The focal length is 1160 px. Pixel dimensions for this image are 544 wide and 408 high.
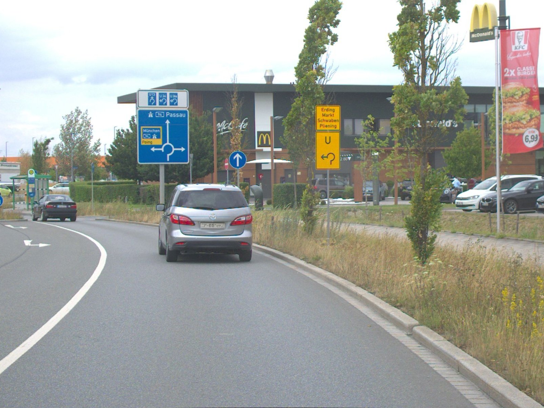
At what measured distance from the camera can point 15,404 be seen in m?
8.03

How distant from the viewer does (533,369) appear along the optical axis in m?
8.36

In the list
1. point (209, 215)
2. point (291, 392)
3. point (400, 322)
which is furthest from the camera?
point (209, 215)

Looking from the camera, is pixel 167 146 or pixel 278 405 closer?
pixel 278 405

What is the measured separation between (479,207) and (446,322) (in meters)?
43.5

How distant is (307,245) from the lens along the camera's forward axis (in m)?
25.0

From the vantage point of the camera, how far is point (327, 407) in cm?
800

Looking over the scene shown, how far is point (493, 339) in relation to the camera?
1001cm

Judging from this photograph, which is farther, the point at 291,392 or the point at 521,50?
the point at 521,50

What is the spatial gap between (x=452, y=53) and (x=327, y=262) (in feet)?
15.5

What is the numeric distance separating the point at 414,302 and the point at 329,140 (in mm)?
14066

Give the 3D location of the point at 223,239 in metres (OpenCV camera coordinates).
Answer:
(-0.95, 0.69, 22.62)

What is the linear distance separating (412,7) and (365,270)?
4.38 meters

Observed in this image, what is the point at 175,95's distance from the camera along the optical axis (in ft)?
183

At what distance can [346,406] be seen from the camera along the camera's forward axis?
797 centimetres

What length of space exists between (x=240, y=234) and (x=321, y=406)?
1471 centimetres

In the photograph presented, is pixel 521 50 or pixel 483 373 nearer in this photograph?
pixel 483 373

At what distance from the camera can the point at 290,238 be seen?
2818 cm

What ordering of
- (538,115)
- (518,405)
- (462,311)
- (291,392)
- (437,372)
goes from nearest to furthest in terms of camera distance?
(518,405) → (291,392) → (437,372) → (462,311) → (538,115)

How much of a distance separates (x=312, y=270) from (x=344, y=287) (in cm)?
340

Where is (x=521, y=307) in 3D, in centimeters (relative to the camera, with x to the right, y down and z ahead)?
(238, 98, 1114)

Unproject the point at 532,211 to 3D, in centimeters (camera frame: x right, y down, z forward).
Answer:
(1139, 33, 5090)

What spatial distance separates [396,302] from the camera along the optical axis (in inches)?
560
